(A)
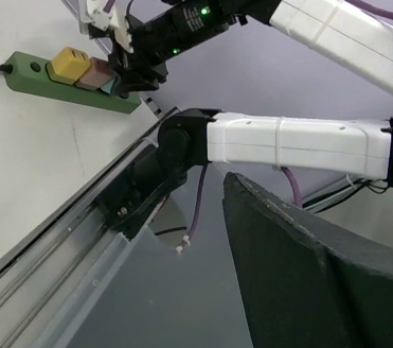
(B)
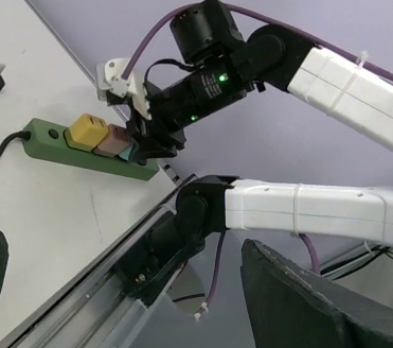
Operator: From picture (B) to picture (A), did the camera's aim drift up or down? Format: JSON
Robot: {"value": "down"}
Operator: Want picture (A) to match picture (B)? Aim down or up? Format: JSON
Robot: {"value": "up"}
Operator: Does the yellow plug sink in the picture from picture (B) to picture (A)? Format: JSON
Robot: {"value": "no"}
